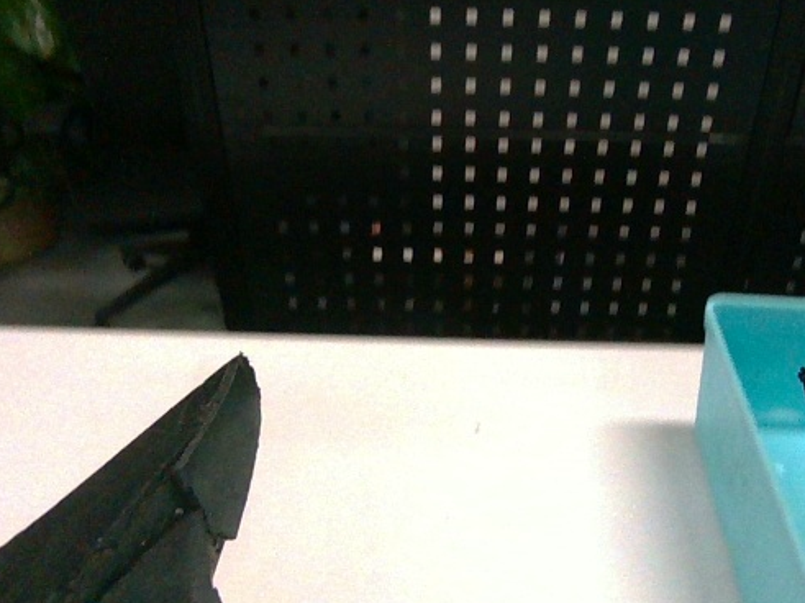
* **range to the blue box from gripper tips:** 0.255m
